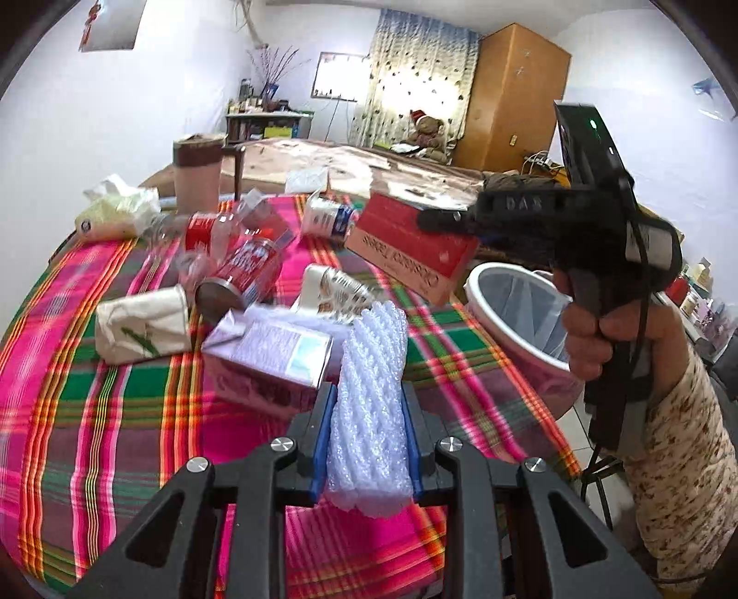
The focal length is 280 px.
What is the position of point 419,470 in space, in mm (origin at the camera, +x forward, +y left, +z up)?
(74, -16, -45)

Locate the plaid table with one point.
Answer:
[115, 406]

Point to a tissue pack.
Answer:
(115,212)

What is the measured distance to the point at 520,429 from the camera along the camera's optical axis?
191 millimetres

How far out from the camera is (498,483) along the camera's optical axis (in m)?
0.07

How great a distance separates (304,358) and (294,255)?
21.1cm

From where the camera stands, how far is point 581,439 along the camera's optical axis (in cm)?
74.5

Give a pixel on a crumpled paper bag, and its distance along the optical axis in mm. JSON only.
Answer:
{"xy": [141, 325], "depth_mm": 170}

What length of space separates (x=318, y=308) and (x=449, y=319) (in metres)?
0.14

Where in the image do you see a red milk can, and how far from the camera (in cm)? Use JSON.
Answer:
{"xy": [243, 273], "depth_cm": 20.5}

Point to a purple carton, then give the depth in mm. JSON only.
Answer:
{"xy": [273, 355], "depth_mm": 147}

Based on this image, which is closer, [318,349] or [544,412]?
[318,349]

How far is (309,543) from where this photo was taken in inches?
4.37

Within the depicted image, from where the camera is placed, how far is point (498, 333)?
29.0 centimetres

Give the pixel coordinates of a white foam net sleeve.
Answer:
[372,381]

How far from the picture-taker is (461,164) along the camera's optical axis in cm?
217.8

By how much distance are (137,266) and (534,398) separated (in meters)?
0.45

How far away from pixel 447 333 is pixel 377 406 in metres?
0.18

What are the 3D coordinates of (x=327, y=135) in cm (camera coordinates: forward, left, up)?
(228.6, 35.5, 174.9)

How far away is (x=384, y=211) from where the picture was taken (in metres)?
0.20

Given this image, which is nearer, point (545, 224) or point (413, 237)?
point (545, 224)

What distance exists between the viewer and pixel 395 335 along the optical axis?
14.1cm

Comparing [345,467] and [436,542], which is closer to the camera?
[345,467]
